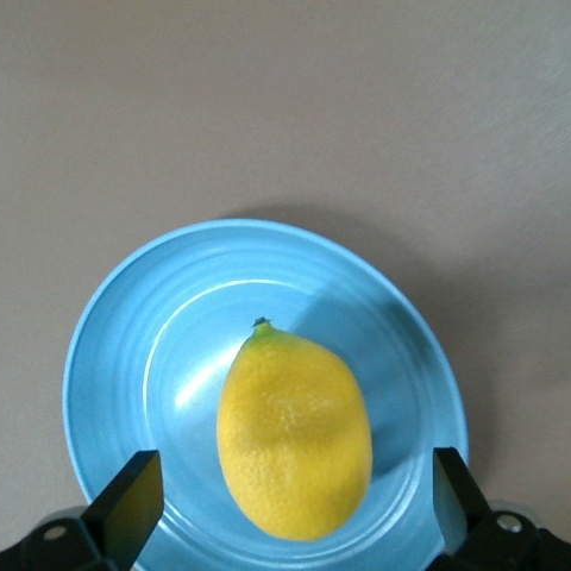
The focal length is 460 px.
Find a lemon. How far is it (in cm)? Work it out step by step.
Location: (294, 433)
Edge pixels: (255, 524), (333, 354)
Apparent size = √((333 − 255)² + (524 − 354)²) = 187 px
Physical size ≈ 6.9 cm
Distance = focal length × physical size / apparent size = 460 × 6.9 / 187 = 17.0 cm
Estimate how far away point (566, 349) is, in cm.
19.3
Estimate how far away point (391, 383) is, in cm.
20.1
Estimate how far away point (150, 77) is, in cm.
21.9
